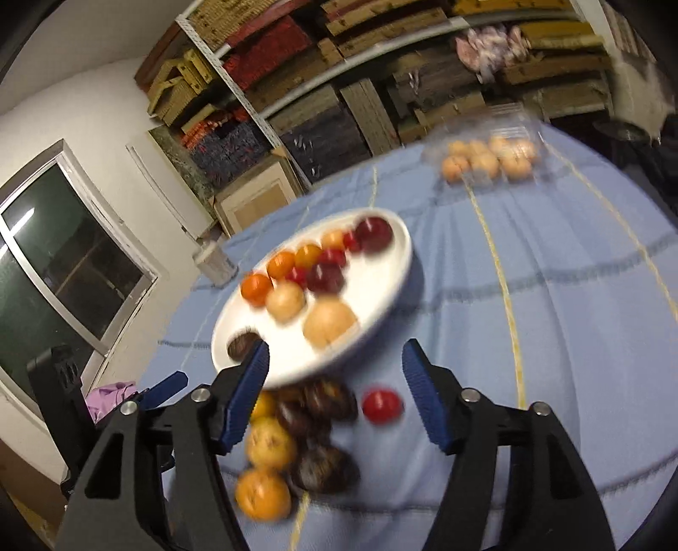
<question>From where this photo was taken, how far away is the small red fruit located at column 382, row 406? Report lengths in centimeters. Answer in JSON.</question>
<answer>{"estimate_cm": 15}</answer>
<question>Who is nearer to the camera, the spot at column 433, row 159 or the worktop located at column 551, row 339? Answer in JSON.</question>
<answer>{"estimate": "worktop located at column 551, row 339"}</answer>
<question>How far is the spot at column 426, row 64 from where the picture was taken? Report lengths in centimeters. Answer in JSON.</question>
<answer>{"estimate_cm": 81}</answer>
<question>depth of the spot at column 357, row 367 relative to the spot at column 412, row 492, how much more
Report lengths in centimeters. Answer in JSON.</question>
<answer>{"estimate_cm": 10}</answer>
<question>What distance separates the spot at column 454, row 201 from the camera? Report lengths in centimeters. Answer in JSON.</question>
<answer>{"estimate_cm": 30}</answer>
<question>depth check: the spot at column 359, row 204 beyond the spot at column 495, row 253? Answer in JSON.</question>
<answer>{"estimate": true}</answer>
<question>In the actual world, the small red fruit located at column 382, row 406 is how far from the spot at column 454, row 201? Report lengths in centimeters. Answer in JSON.</question>
<answer>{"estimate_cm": 26}</answer>
<question>Determine the distance from the spot at column 357, row 367 to the worktop located at column 551, row 339. Report lengths in centimeters. Answer in JSON.</question>
<answer>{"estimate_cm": 16}</answer>
